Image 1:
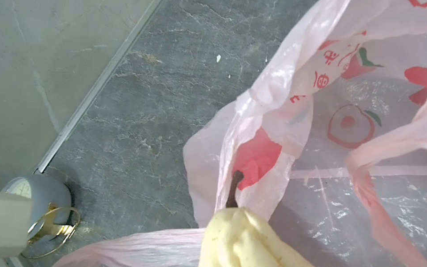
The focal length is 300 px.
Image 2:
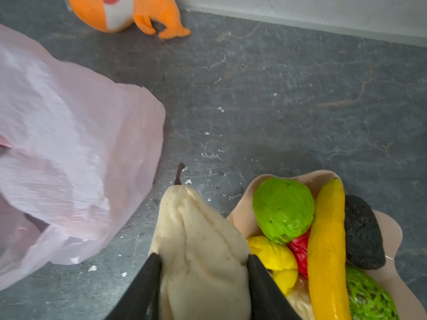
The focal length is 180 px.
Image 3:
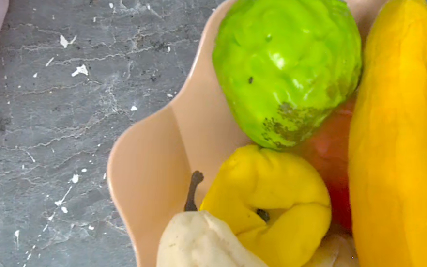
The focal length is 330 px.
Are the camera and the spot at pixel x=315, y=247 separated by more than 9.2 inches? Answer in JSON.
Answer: {"value": false}
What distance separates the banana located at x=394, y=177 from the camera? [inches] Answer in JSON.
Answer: {"value_in": 4.9}
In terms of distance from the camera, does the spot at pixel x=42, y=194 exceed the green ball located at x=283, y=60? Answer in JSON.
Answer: {"value": true}
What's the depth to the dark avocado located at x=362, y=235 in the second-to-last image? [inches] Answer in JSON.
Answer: {"value_in": 8.5}
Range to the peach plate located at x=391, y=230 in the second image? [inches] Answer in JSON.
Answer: {"value_in": 9.3}
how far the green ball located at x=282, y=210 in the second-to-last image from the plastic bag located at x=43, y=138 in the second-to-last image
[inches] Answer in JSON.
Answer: {"value_in": 8.9}
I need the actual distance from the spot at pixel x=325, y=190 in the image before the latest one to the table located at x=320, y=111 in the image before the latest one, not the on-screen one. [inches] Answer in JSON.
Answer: {"value_in": 7.1}
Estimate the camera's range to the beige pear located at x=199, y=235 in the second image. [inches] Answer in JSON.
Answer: {"value_in": 3.4}
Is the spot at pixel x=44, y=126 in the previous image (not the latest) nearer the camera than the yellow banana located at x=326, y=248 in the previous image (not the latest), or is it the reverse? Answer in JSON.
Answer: {"value": "spot at pixel x=44, y=126 in the previous image (not the latest)"}
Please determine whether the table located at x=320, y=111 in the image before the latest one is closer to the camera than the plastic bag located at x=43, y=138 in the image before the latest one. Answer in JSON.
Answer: {"value": false}
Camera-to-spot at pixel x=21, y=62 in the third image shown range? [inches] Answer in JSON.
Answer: {"value_in": 9.9}
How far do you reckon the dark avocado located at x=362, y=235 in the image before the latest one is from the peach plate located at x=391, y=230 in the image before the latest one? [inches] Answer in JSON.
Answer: {"value_in": 2.2}
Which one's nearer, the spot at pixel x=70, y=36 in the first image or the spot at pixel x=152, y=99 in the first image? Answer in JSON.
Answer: {"value": "spot at pixel x=152, y=99 in the first image"}
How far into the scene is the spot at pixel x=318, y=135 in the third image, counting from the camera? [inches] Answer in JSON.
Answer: {"value_in": 6.5}
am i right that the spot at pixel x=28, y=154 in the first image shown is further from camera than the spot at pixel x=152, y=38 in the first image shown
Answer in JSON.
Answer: {"value": true}
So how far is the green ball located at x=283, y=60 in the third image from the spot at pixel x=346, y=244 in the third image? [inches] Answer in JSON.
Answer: {"value_in": 3.7}
